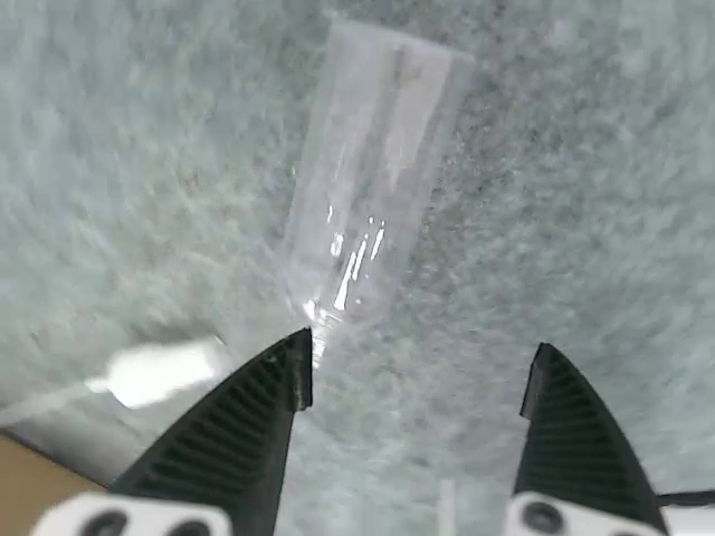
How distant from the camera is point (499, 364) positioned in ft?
0.663

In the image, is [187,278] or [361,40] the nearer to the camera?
[361,40]

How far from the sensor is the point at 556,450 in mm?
93

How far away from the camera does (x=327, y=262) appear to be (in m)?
0.194

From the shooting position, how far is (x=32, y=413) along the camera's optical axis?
22.8cm

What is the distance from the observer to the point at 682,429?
0.206 metres

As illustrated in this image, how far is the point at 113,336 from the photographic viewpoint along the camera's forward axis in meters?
0.212

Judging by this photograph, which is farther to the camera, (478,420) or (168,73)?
(478,420)

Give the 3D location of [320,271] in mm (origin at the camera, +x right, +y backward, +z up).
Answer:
(-19, -195, -1)

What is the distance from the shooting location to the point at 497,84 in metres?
0.170

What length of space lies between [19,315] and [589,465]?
22.3cm

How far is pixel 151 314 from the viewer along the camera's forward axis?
0.207m

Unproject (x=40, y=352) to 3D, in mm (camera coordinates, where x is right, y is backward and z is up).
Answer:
(-141, -217, -36)

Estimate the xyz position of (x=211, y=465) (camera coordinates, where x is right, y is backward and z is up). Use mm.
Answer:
(-27, -87, -34)

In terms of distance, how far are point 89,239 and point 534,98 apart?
0.174m

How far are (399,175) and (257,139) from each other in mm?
53

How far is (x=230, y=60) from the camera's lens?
6.82 inches

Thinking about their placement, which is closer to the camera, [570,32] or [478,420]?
[570,32]

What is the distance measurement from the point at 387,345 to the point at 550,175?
0.291 feet

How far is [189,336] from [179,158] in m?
0.073

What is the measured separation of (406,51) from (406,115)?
2.0cm
